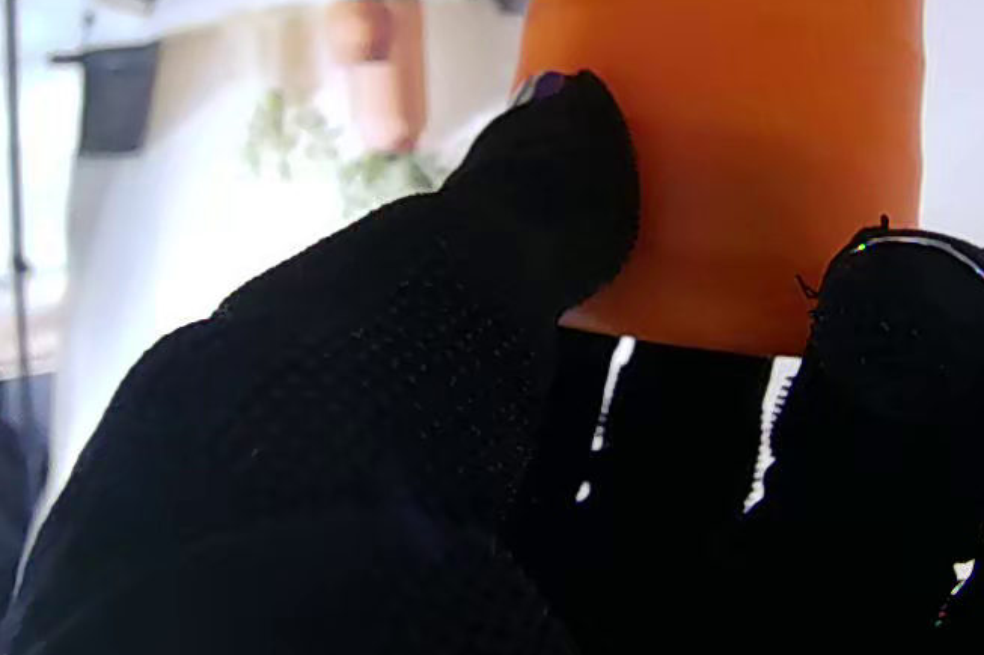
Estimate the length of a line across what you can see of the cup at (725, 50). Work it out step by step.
Actual span: about 6.3 cm
Edges: (521, 45), (922, 56)
Span in the image = sqrt((922 - 521)^2 + (56 - 45)^2) = 401 px
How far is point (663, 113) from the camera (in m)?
0.12
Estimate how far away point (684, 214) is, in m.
0.12
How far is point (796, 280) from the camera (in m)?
0.12
